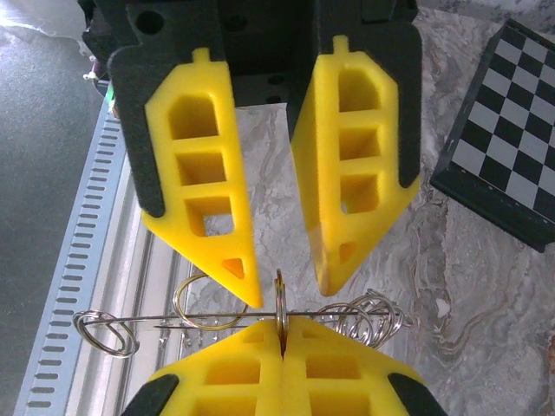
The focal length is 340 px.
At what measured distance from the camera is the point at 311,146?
0.091 m

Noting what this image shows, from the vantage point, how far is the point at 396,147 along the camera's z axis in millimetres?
85

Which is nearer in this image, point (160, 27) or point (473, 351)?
point (160, 27)

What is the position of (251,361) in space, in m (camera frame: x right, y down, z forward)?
(-0.006, 0.033, 0.071)

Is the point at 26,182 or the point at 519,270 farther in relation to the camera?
the point at 519,270

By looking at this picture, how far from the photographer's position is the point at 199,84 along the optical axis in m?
0.077

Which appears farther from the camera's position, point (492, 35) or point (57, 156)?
point (492, 35)

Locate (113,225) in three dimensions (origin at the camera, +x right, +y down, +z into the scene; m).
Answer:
(-0.175, 0.018, 0.357)

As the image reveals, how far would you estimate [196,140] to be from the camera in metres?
0.079

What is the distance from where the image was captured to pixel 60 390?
0.297 meters

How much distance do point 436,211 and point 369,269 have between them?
0.130 metres

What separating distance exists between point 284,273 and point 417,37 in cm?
31.5

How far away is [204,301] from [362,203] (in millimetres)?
286

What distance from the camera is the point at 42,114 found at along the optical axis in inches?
15.26

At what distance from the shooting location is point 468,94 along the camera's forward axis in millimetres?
514

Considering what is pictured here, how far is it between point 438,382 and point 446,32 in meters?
0.557

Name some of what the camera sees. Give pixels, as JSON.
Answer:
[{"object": "long thin wire", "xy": [174, 318]}, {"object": "keyring", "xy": [279, 295]}]

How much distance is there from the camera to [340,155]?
93mm
